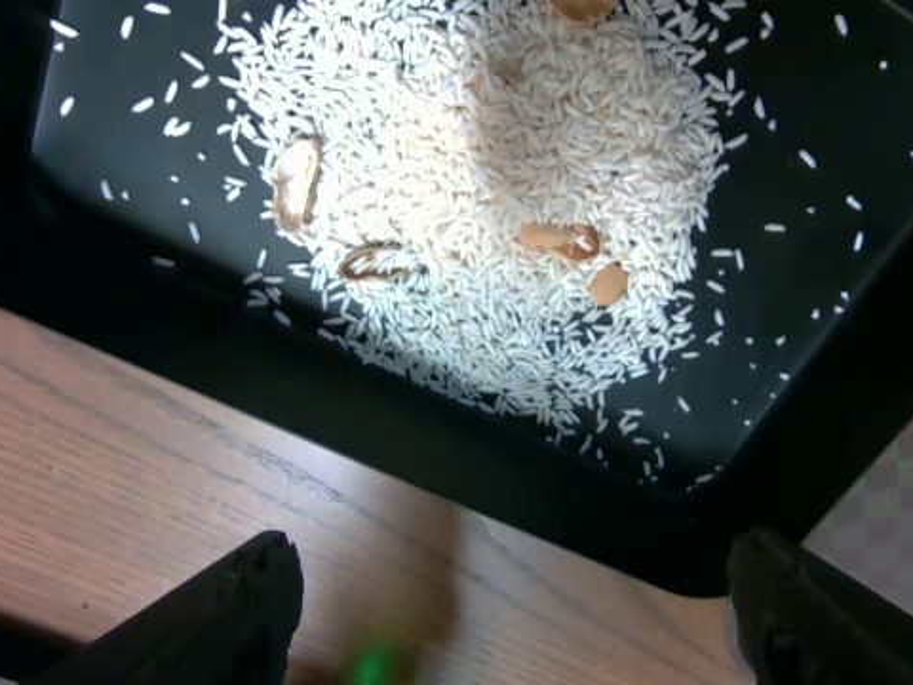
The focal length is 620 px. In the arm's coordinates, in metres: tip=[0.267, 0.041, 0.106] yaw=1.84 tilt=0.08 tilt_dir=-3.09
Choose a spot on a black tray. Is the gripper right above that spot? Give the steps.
Black tray: at (35, 248)
Where the gripper would land: (502, 317)
Gap right in the picture: about -0.139 m
Gap up in the picture: about 0.024 m
Picture right, in the arm's axes = (cos(yaw), sin(yaw)) = (cos(1.84), sin(1.84)) = (-0.266, 0.964)
Picture up, in the arm's axes = (-sin(yaw), cos(yaw)) = (-0.964, -0.266)
Move = gap right * picture right + gap up * picture up = -0.139 * (-0.266, 0.964) + 0.024 * (-0.964, -0.266) = (0.014, -0.140) m
New position = tip + move = (0.267, 0.041) + (0.014, -0.140) = (0.281, -0.099) m
Length of the move = sqrt(0.014^2 + (-0.140)^2) = 0.141 m
Lined up (within 0.02 m)? 0.141 >= 0.02, so no
